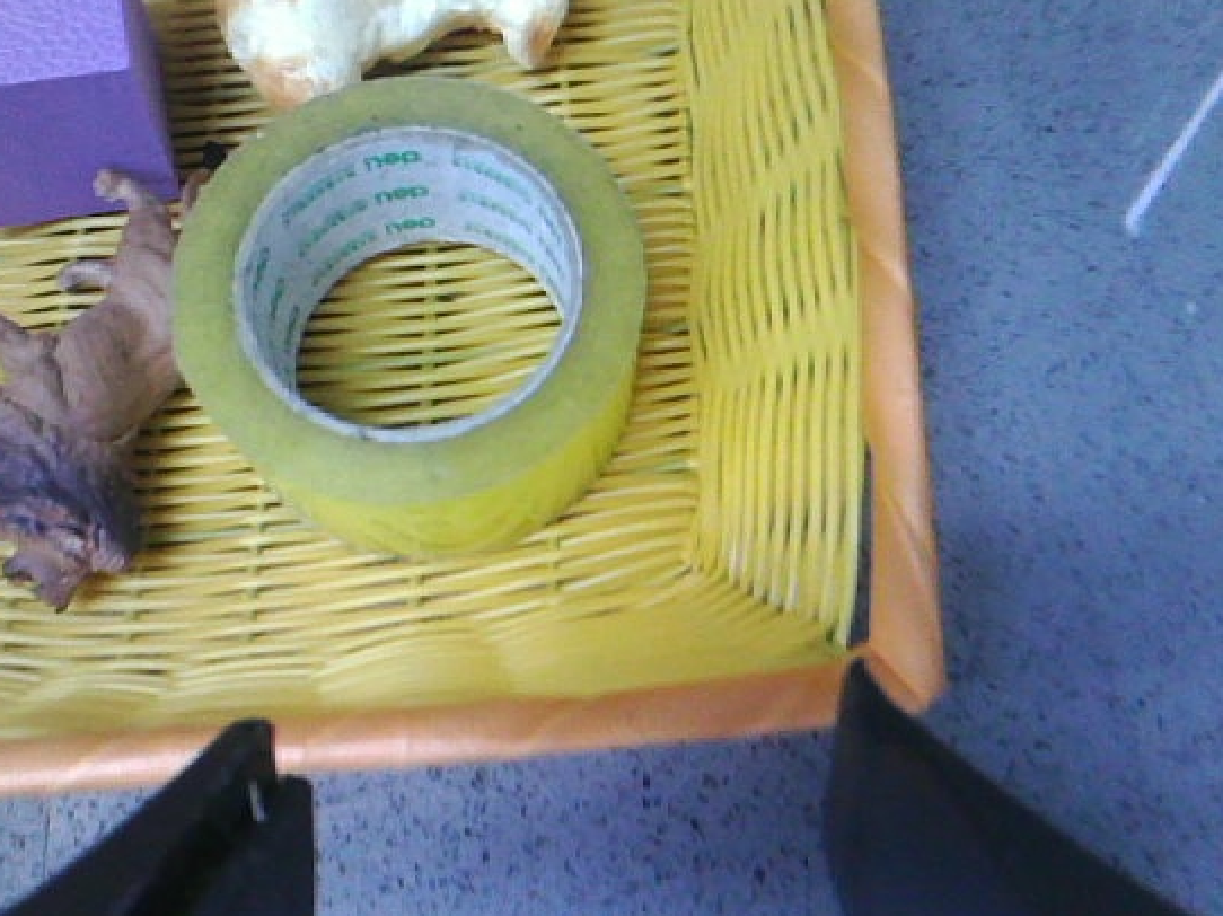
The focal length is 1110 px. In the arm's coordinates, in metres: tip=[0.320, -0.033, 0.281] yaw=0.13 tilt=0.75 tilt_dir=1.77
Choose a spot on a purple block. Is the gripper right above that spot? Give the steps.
Purple block: at (16, 75)
Going straight down, the gripper lands at: (613, 882)
Gap right in the image: about -0.134 m
Gap up in the image: about 0.185 m
Image right, in the arm's axes = (cos(yaw), sin(yaw)) = (cos(0.13), sin(0.13)) = (0.992, 0.130)
Image up, in the arm's axes = (-sin(yaw), cos(yaw)) = (-0.130, 0.992)
Move = gap right * image right + gap up * image up = -0.134 * (0.992, 0.130) + 0.185 * (-0.130, 0.992) = (-0.157, 0.166) m
New position = tip + move = (0.320, -0.033) + (-0.157, 0.166) = (0.163, 0.133) m
Length of the move = sqrt((-0.157)^2 + 0.166^2) = 0.228 m
Lined up (within 0.02 m)? 0.228 >= 0.02, so no
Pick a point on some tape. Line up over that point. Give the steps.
Tape: at (382, 165)
Going straight down, the gripper lands at: (613, 882)
Gap right in the image: about -0.049 m
Gap up in the image: about 0.170 m
Image right, in the arm's axes = (cos(yaw), sin(yaw)) = (cos(0.13), sin(0.13)) = (0.992, 0.130)
Image up, in the arm's axes = (-sin(yaw), cos(yaw)) = (-0.130, 0.992)
Move = gap right * image right + gap up * image up = -0.049 * (0.992, 0.130) + 0.170 * (-0.130, 0.992) = (-0.071, 0.162) m
New position = tip + move = (0.320, -0.033) + (-0.071, 0.162) = (0.249, 0.129) m
Length of the move = sqrt((-0.071)^2 + 0.162^2) = 0.177 m
Lined up already (within 0.02 m)? 0.177 >= 0.02, so no
